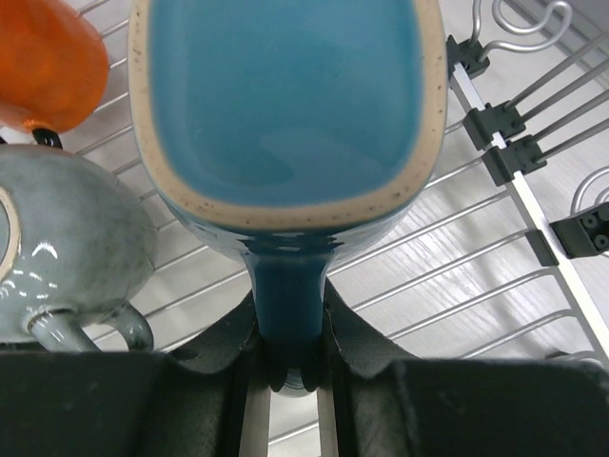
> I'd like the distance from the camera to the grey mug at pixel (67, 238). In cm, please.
15.9
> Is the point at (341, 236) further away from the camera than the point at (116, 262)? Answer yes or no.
no
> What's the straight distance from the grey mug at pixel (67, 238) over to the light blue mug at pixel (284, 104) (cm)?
14.3
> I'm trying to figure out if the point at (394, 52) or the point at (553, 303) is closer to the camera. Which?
point at (394, 52)
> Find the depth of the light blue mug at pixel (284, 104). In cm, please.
5.9
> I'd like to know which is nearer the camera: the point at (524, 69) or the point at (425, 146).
point at (425, 146)
